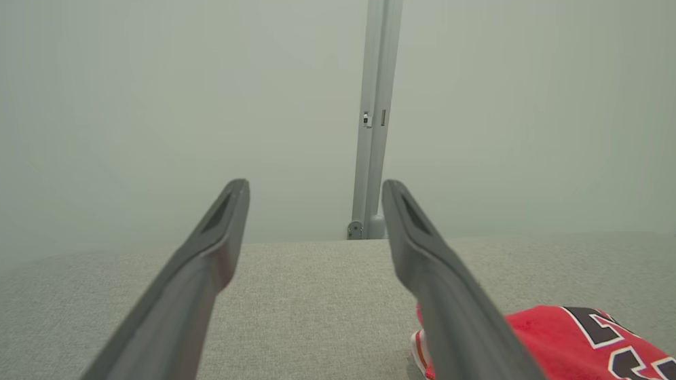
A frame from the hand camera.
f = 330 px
Prompt: From where this photo was taken, how far away is the spot at pixel x=137, y=352? (Unit: centimeters) Digits only.
Response: 5.5

Prompt: From where this photo was taken, how far away is the spot at pixel x=450, y=34? (Unit: centimeters) Digits only.
Response: 68.9

Prompt: From where this photo was taken, how far away is the spot at pixel x=382, y=129? (Unit: centimeters) Digits only.
Response: 74.0

